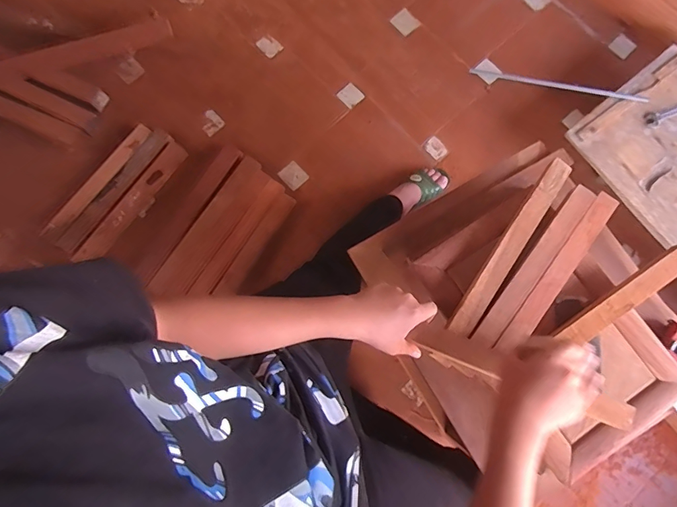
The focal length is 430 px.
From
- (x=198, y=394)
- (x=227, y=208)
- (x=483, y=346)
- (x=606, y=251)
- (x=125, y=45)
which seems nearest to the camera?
(x=198, y=394)

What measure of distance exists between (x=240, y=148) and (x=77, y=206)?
0.49m

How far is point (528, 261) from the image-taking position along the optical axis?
2.039ft

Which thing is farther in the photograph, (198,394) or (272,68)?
(272,68)

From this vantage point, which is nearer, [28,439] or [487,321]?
[28,439]

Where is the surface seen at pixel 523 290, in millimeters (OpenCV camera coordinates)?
(266, 53, 614)

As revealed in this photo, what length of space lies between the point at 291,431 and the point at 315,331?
0.15m

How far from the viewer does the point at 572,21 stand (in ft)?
4.58

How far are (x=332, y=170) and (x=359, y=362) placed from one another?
1.834 ft

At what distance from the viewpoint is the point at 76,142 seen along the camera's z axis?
133.6 centimetres

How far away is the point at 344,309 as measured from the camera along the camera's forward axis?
53.6cm

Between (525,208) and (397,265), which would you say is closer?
(525,208)

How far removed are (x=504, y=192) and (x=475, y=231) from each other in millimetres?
117

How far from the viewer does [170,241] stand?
1224 mm

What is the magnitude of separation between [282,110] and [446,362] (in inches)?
39.38

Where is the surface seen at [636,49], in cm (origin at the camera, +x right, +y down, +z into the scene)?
(92.8, -63.6, 132.2)

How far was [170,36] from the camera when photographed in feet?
4.48

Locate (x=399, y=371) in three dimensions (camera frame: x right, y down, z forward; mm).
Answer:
(164, 313, 1146)

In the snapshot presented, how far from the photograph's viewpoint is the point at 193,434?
1.085ft

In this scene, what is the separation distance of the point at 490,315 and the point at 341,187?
76.3 centimetres

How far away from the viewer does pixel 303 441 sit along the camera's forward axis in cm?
38.6

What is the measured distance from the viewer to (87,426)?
24.5 centimetres

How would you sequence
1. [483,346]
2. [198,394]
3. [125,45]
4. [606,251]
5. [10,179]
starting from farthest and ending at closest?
[10,179]
[125,45]
[606,251]
[483,346]
[198,394]
